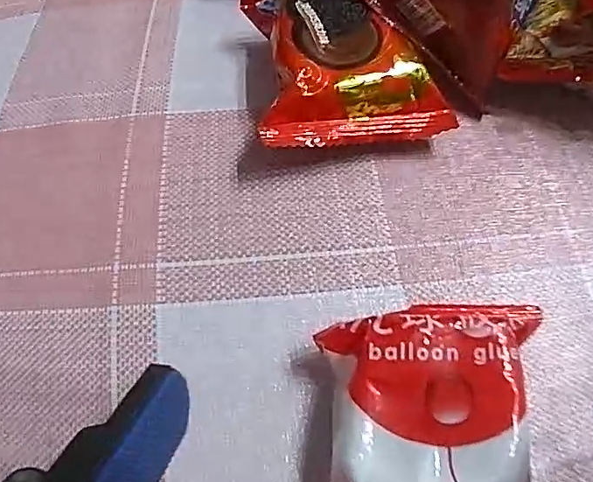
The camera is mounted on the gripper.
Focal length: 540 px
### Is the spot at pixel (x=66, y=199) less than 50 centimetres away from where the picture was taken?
yep

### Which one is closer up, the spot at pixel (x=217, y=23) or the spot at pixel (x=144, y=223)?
the spot at pixel (x=144, y=223)

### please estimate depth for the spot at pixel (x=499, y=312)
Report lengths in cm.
I'd say 14.9 centimetres.

